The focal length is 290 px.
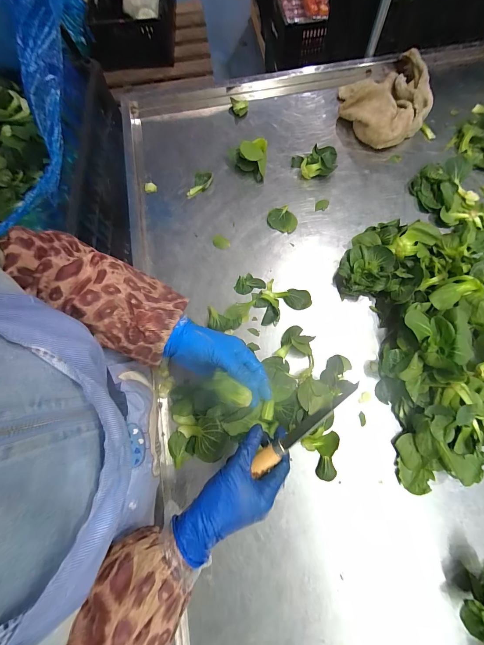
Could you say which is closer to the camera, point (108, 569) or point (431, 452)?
point (108, 569)

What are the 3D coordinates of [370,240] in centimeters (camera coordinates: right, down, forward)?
(22.3, -14.4, 48.1)

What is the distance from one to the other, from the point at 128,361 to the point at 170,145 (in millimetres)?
466

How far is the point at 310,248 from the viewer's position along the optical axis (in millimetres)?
525

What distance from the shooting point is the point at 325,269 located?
514 millimetres

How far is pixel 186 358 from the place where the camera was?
1.155 ft

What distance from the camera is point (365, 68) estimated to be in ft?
1.920

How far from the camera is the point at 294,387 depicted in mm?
451

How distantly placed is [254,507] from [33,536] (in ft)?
0.633

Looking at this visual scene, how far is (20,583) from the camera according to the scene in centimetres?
18.1

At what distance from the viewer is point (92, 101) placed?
2.015 feet

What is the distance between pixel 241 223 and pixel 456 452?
485mm

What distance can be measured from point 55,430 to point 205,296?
33.0 cm

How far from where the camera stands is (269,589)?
410mm

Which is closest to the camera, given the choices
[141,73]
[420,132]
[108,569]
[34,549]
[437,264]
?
[34,549]

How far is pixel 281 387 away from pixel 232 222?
1.027ft

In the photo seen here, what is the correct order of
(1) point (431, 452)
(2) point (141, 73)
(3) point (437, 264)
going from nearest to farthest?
(1) point (431, 452), (3) point (437, 264), (2) point (141, 73)

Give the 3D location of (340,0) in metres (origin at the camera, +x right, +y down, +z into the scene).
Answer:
(0.276, -0.899, 0.736)

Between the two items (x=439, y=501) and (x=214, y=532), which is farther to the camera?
(x=439, y=501)

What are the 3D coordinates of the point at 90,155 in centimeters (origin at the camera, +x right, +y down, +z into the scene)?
(-29.9, -33.6, 57.7)

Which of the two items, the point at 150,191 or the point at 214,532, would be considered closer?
the point at 214,532

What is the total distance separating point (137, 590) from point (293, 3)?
1826 millimetres

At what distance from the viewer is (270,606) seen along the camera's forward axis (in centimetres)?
40.9
